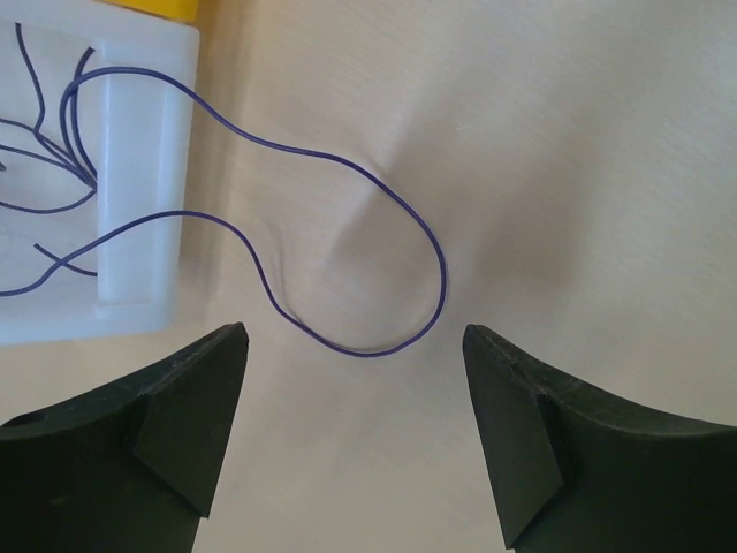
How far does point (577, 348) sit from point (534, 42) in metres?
0.11

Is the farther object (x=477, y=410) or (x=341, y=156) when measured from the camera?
(x=341, y=156)

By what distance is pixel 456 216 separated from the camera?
0.17 m

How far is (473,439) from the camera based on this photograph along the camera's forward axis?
0.653 feet

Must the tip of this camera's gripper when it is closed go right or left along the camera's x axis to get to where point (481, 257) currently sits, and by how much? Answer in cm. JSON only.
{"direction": "right", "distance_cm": 4.7}

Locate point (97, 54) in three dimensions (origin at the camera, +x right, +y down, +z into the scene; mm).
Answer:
(-85, -70, 138)

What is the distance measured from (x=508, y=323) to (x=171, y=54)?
0.15m

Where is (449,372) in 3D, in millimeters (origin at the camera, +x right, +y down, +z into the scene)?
(33, 38, 190)

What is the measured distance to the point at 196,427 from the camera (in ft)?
0.35

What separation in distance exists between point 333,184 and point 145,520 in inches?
5.00

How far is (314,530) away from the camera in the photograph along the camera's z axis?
0.26 metres

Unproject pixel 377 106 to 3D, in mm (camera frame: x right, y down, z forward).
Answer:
(2, -63, 160)

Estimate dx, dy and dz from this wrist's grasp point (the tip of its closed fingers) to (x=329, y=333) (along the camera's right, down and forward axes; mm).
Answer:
(-13, 7, 54)

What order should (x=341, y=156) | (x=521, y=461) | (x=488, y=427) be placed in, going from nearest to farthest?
(x=521, y=461) → (x=488, y=427) → (x=341, y=156)

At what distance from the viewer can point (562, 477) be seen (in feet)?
0.24

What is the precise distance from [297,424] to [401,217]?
0.409 ft

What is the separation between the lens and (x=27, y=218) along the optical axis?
0.23 meters

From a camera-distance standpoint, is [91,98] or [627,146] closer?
[627,146]

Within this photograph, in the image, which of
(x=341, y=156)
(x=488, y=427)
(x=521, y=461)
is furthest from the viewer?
(x=341, y=156)

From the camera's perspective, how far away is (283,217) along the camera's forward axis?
189 millimetres

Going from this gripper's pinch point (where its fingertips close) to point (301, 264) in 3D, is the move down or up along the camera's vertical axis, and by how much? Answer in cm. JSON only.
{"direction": "up", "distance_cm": 2.4}

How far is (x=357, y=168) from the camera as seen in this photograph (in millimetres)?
169

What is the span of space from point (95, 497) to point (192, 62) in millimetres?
136

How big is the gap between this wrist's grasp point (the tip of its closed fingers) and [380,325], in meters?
0.04

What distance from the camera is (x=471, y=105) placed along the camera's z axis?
150 mm

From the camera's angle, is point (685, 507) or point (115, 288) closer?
point (685, 507)
